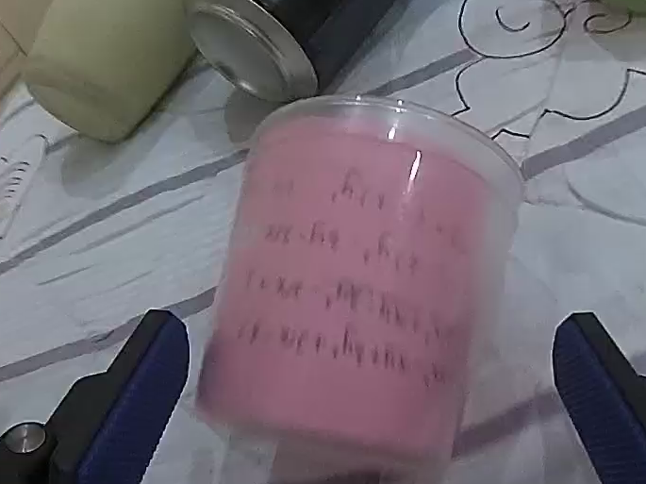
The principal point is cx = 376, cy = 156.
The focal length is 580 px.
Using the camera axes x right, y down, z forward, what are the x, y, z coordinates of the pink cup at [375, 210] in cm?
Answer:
[0.1, 0.8, 10.9]
